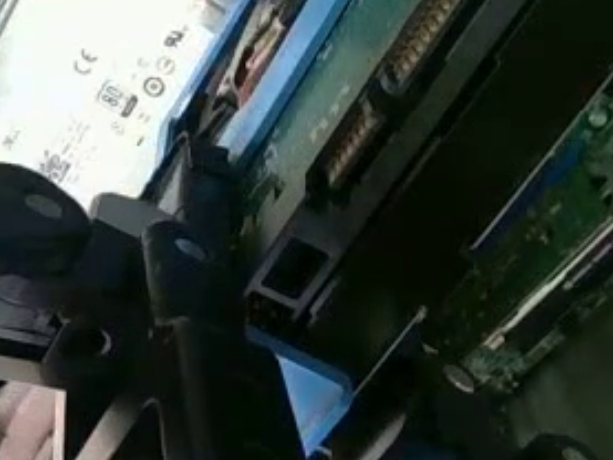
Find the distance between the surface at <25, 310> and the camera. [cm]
10.6 cm.
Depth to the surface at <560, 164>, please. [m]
0.442 m.
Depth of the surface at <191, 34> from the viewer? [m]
0.276 m.
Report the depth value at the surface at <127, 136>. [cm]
29.1 cm.
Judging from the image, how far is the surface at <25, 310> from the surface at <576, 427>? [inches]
16.1 in.
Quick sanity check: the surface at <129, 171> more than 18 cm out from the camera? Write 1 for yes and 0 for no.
1
